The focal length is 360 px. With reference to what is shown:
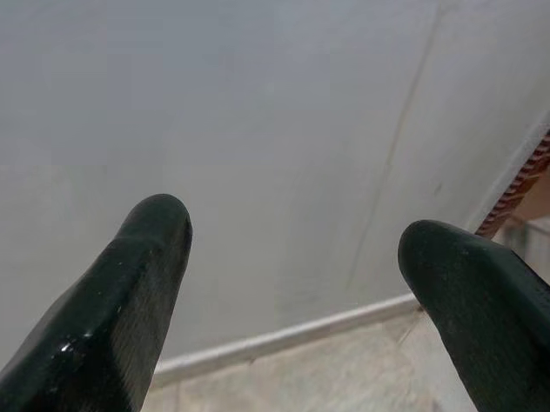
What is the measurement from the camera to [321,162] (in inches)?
19.81

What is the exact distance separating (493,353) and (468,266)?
0.017m

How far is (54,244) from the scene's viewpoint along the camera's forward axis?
1.413 feet

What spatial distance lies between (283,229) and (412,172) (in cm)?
23.7

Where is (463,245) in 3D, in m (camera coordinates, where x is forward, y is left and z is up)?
(0.078, -0.042, -0.009)

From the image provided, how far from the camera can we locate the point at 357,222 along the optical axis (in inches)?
24.89

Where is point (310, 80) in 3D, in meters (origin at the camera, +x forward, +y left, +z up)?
(0.406, -0.040, 0.145)

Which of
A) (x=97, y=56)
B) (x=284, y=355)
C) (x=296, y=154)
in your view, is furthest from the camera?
(x=284, y=355)

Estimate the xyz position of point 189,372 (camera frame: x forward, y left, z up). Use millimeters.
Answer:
(801, 196, -381)

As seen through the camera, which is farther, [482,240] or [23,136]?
[23,136]

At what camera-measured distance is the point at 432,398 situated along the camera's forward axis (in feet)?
2.787

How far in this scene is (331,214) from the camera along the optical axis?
590mm

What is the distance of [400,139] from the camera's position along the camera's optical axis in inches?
20.61

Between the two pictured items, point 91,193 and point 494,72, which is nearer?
point 91,193

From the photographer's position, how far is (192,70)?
351 millimetres

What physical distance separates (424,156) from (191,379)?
700 millimetres

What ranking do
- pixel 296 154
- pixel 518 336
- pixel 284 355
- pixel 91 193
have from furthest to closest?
pixel 284 355 → pixel 296 154 → pixel 91 193 → pixel 518 336

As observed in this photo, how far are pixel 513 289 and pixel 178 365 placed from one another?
2.689 feet

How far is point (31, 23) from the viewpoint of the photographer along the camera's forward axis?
28.2 centimetres

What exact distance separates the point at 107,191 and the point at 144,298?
38.3cm

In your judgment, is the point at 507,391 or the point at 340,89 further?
the point at 340,89

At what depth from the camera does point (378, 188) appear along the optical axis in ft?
1.913

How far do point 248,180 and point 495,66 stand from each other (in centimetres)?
37.7
